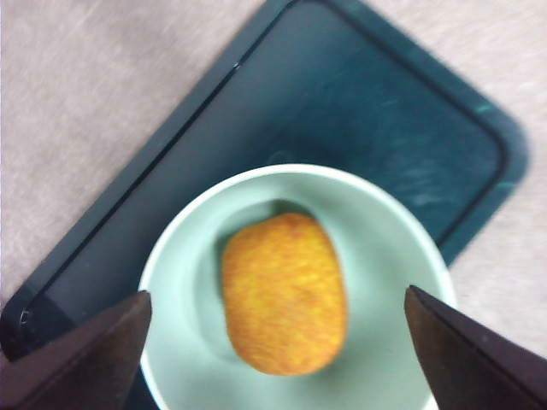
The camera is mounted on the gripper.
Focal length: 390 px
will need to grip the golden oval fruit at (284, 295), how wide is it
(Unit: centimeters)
5 centimeters
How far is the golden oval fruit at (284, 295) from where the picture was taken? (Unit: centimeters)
16 centimeters
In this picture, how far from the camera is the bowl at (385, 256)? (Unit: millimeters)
173 millimeters
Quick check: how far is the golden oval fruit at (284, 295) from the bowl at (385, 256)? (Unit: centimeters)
5 centimeters
